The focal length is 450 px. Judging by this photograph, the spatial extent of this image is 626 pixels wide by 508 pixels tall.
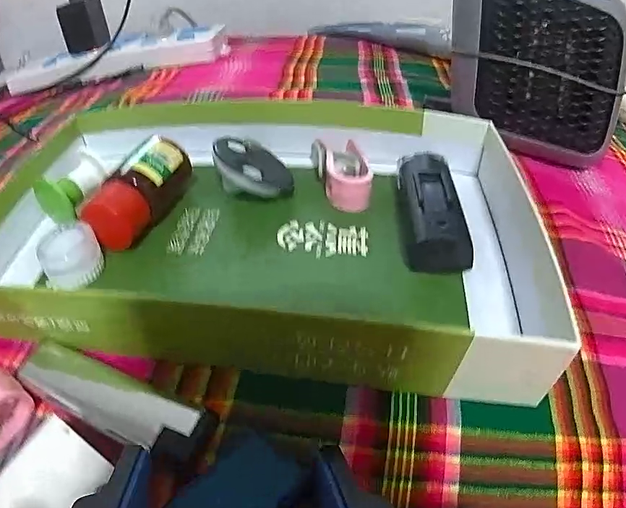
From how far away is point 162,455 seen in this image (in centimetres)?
11.0

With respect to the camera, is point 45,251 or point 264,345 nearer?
point 264,345

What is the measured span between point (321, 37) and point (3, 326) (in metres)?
0.454

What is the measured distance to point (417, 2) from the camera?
54.7 centimetres

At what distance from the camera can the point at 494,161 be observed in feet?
0.693

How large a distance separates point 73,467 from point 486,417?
129mm

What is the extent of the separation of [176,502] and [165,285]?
96mm

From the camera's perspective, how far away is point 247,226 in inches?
7.87

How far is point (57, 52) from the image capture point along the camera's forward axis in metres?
0.575

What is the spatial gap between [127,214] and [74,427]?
9.2 centimetres

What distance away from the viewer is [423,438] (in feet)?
0.419

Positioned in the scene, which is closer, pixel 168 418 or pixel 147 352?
pixel 168 418

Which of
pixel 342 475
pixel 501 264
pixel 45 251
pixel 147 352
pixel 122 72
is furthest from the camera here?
pixel 122 72

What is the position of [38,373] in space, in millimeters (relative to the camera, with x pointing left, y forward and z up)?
(95, 129, -39)

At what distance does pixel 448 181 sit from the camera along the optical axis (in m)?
0.193

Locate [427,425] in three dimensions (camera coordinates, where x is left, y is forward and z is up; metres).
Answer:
(-0.038, 0.131, -0.052)

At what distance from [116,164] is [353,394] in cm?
20.0

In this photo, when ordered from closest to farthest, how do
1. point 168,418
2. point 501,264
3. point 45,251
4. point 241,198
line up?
1. point 168,418
2. point 45,251
3. point 501,264
4. point 241,198

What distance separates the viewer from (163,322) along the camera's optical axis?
12.9cm

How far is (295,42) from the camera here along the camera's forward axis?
46.0 centimetres

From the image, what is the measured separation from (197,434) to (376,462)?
0.054 metres

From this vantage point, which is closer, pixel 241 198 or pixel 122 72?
pixel 241 198

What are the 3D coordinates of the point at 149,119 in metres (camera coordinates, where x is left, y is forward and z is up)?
(0.089, 0.237, 0.081)
